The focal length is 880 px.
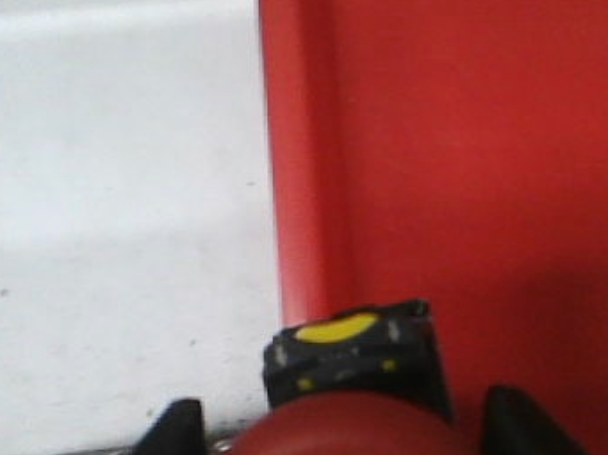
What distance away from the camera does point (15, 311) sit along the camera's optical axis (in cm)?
30.1

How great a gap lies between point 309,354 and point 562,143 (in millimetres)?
208

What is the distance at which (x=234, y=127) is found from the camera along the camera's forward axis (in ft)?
0.996

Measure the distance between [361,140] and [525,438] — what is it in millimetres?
208

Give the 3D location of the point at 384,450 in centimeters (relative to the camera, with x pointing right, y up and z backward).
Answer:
(0.8, -2.3, -8.9)

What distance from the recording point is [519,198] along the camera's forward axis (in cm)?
29.2

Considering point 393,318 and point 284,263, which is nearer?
point 393,318

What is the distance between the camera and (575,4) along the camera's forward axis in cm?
29.8

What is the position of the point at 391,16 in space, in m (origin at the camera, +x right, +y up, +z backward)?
(0.030, 0.073, -0.302)

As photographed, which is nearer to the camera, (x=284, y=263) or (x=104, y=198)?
(x=284, y=263)

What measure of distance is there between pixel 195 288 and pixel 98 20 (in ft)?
0.327

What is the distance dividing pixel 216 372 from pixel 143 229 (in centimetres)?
5.4

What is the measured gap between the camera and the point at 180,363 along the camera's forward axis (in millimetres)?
295

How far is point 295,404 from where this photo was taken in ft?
0.320

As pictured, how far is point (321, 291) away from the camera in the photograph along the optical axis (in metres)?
0.264

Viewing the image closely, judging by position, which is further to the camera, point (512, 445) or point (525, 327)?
point (525, 327)

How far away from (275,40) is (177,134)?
0.053 m

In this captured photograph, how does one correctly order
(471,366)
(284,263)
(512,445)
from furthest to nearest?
(471,366) → (284,263) → (512,445)

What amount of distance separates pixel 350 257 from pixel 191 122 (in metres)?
0.073

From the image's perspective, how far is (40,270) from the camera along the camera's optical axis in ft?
0.990

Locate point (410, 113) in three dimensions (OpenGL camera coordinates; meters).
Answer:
(0.037, 0.039, -0.298)

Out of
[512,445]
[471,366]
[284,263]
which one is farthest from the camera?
[471,366]

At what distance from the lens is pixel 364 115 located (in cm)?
29.9
